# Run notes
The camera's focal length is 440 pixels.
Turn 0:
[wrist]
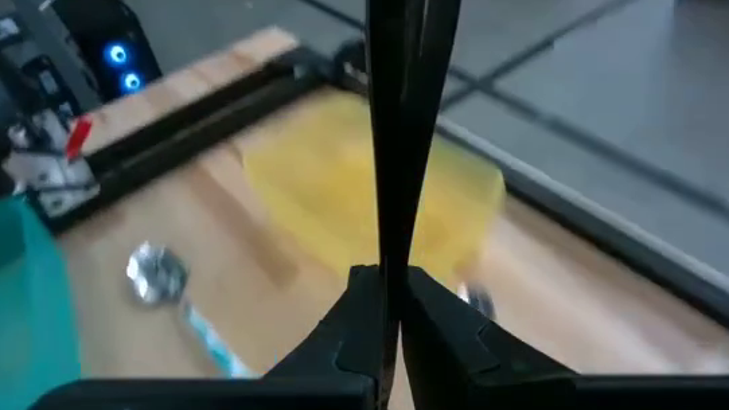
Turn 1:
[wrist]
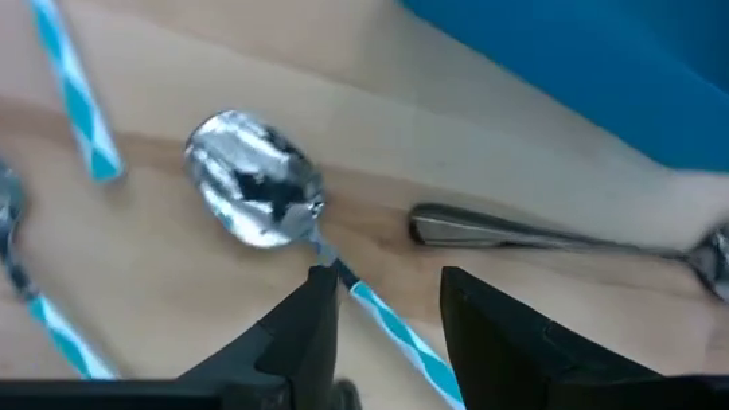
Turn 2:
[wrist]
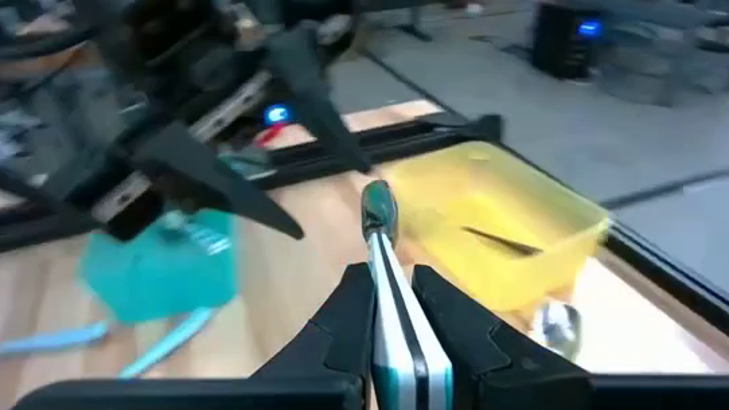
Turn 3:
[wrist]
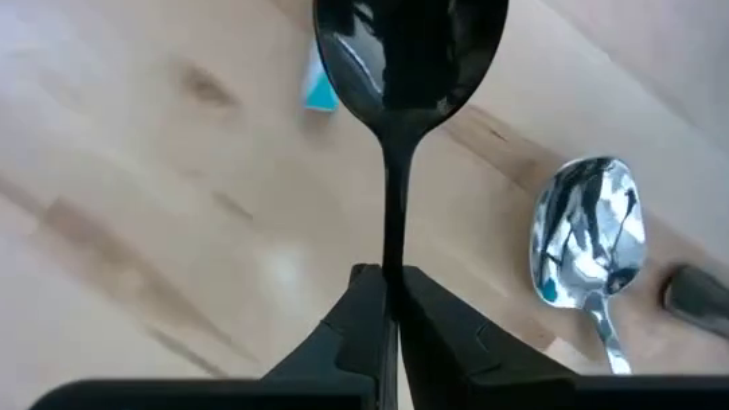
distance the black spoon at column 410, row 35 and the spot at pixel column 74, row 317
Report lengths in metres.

about 0.15 metres

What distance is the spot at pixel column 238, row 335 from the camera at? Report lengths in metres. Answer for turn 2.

about 0.37 metres

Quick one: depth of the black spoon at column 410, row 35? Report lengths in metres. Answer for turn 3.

about 0.09 metres

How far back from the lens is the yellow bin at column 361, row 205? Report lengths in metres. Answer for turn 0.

about 0.41 metres

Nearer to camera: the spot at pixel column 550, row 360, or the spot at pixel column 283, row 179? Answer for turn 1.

the spot at pixel column 550, row 360

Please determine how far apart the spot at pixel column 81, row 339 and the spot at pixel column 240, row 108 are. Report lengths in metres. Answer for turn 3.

about 0.10 metres

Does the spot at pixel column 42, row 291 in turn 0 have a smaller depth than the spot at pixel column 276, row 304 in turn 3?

no

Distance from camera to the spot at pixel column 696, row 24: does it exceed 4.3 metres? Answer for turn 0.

no

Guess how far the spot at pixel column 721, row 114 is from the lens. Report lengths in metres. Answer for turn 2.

about 2.64 metres

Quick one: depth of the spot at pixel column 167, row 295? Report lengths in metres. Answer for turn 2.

about 0.37 metres

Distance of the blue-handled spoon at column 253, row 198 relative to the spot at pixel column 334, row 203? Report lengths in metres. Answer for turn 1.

about 0.04 metres

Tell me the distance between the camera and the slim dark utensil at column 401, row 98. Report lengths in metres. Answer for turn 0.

about 0.07 metres

